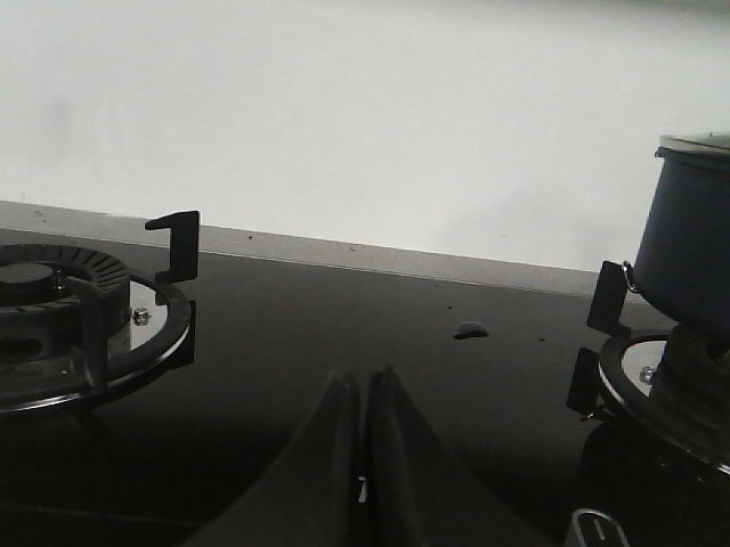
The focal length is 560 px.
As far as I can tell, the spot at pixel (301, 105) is 54.1 cm from the camera.
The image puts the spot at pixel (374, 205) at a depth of 57.4 cm.
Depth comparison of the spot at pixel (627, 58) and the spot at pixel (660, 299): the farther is the spot at pixel (627, 58).
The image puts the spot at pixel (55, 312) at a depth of 30.1 cm.
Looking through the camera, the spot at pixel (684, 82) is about 53.5 cm away.
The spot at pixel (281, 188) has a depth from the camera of 56.8 cm.
